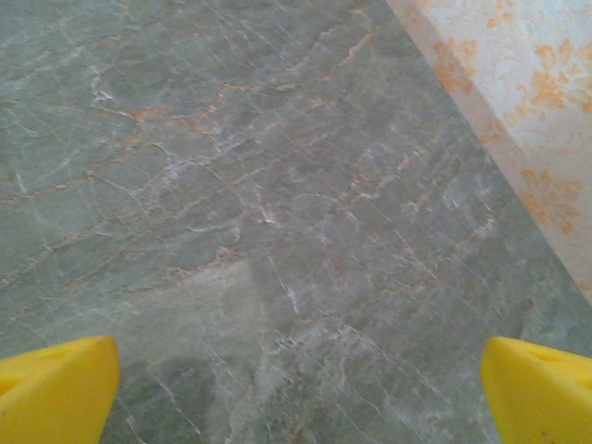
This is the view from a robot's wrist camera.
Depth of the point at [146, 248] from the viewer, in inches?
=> about 6.1 in
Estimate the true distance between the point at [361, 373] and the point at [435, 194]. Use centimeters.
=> about 11.5 cm
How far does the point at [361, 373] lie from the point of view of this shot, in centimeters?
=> about 16.1 cm
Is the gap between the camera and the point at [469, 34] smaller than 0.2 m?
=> nope
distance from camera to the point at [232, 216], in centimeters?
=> about 17.3 cm
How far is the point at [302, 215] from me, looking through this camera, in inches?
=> about 7.3 in
